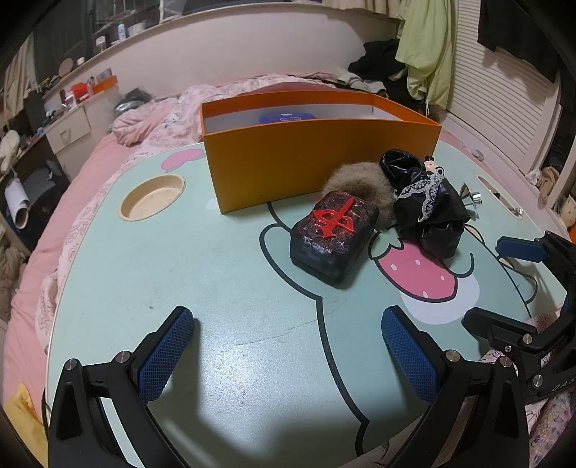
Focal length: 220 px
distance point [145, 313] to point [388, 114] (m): 0.342
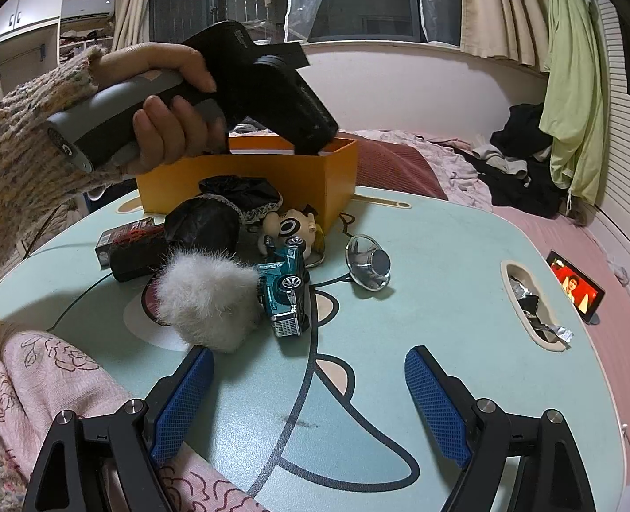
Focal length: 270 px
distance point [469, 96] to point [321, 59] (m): 0.793
